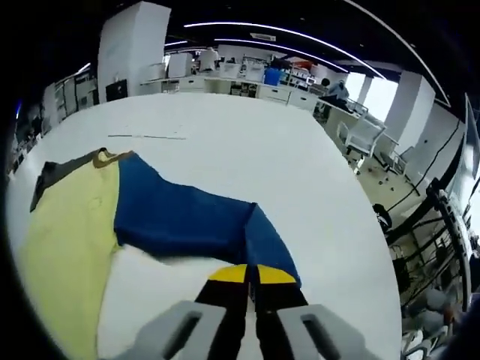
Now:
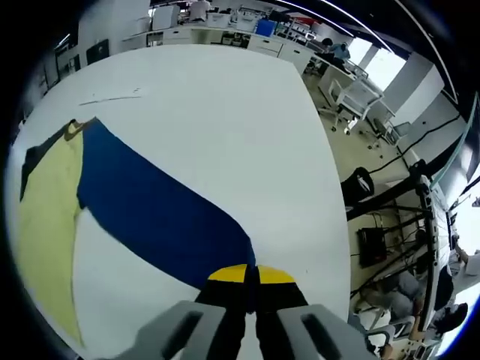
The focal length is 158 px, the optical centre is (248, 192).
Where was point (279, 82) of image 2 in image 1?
[304, 131]
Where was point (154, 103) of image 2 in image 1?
[198, 147]
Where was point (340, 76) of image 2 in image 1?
[345, 117]
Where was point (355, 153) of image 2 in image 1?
[368, 191]
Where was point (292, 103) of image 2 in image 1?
[322, 151]
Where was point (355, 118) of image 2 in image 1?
[363, 157]
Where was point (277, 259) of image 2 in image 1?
[346, 289]
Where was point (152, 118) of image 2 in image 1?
[200, 162]
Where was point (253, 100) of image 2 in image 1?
[290, 149]
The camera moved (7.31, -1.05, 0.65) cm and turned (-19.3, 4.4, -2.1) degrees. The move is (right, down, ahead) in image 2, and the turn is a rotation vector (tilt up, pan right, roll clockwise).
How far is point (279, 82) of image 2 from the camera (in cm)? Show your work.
Same point in image 1: (304, 131)
Lens distortion: too large to triangulate
Estimated depth ~ 41.4 cm
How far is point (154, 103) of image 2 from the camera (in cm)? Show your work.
Same point in image 1: (198, 147)
Lens distortion: too large to triangulate
Estimated depth ~ 24.9 cm
